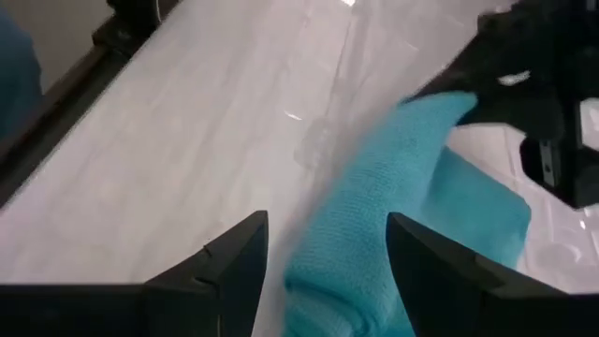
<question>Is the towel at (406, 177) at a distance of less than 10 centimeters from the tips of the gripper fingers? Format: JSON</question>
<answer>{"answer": true}</answer>
